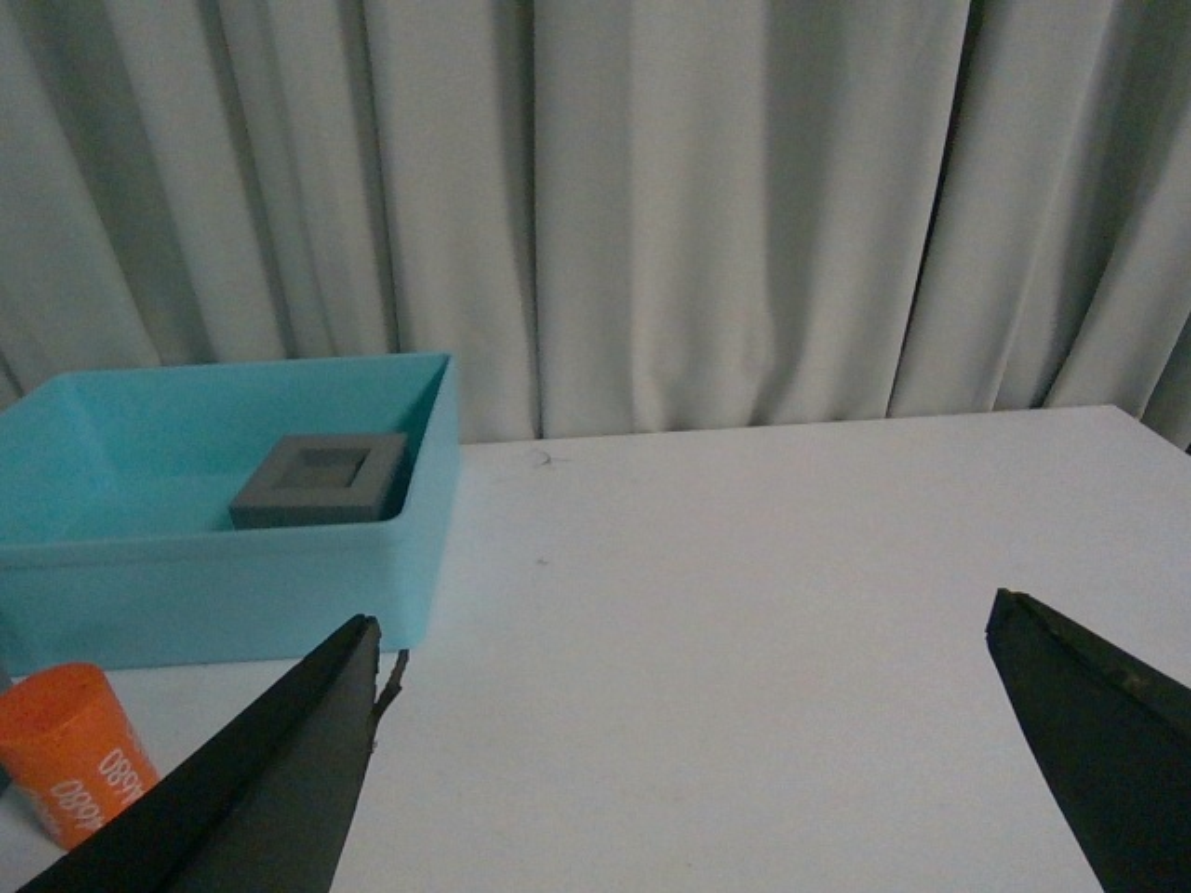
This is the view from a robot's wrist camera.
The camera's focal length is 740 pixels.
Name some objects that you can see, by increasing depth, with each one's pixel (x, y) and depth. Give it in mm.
1. orange cup: [67, 741], 319 mm
2. dark grey block: [350, 477], 484 mm
3. grey curtain: [615, 216], 553 mm

